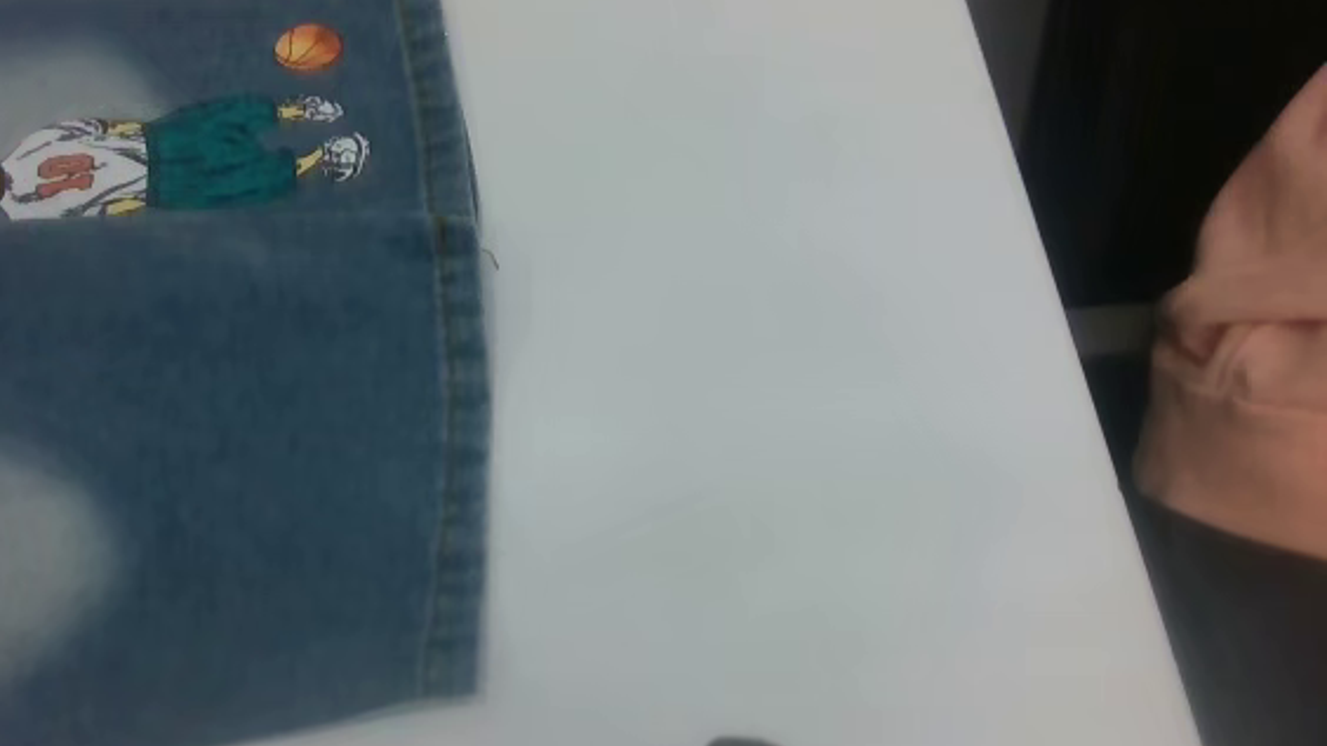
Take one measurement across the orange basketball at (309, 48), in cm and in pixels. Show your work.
Physical span ~ 2.7 cm
Endpoints: (276, 48), (339, 48)
Apparent span = 339 - 276 = 63 px
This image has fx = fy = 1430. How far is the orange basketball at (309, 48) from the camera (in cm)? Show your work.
Depth = focal length * physical span / apparent span = 1430 * 2.7 / 63 = 61.3 cm
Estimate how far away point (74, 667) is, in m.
0.45
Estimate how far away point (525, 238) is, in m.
0.54
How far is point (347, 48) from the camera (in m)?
0.60
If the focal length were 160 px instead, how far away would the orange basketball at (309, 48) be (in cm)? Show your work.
Depth = focal length * physical span / apparent span = 160 * 2.7 / 63 = 6.9 cm
